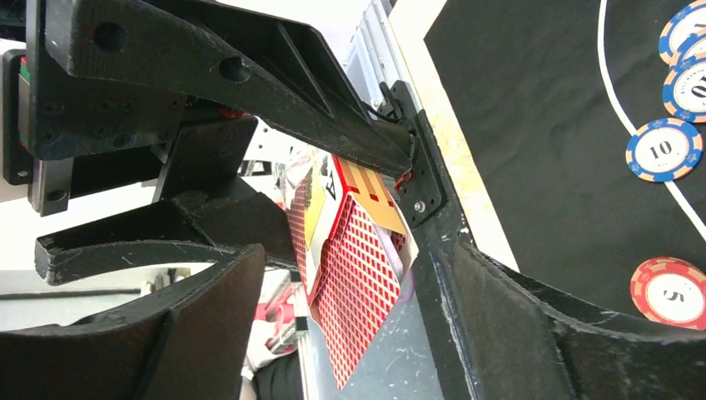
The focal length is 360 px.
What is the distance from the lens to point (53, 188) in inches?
5.01

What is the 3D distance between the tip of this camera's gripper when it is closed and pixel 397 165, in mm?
46

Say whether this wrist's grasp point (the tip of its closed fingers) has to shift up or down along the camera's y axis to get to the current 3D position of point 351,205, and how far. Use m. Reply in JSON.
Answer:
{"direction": "up", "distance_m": 0.026}

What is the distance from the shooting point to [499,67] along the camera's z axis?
1.150 ft

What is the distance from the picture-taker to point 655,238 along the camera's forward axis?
0.746 feet

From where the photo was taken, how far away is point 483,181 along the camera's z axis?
361 millimetres

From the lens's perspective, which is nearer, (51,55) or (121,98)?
(51,55)

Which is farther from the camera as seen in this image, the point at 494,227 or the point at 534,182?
the point at 494,227

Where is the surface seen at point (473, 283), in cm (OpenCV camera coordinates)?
(3.6, 2.5, 11.5)

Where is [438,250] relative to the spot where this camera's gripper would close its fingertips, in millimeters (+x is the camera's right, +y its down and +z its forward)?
(91, 25, 262)

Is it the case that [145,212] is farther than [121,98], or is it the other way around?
[145,212]

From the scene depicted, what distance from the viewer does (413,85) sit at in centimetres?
47.8

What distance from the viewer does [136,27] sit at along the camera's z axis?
0.299 feet

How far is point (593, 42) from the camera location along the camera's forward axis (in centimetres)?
26.9

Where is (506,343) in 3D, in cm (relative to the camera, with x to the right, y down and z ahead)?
(3.7, 3.5, 9.0)

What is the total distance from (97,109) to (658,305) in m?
0.29

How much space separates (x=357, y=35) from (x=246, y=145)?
20.24 inches

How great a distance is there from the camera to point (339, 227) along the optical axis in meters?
0.13

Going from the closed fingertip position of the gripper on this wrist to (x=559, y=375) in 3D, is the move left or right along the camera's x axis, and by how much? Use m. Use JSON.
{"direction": "right", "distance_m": 0.039}

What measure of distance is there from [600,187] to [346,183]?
223 mm

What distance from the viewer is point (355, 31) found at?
2.090 feet

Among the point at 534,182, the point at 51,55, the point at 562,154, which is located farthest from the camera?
the point at 534,182

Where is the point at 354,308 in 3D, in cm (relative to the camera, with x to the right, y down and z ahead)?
(-0.2, 3.6, 12.5)

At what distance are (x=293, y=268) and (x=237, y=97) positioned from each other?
92 mm

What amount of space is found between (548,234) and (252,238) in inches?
9.42

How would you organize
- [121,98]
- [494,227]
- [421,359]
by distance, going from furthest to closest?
[421,359], [494,227], [121,98]

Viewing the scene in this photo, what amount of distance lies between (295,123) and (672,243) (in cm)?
23.9
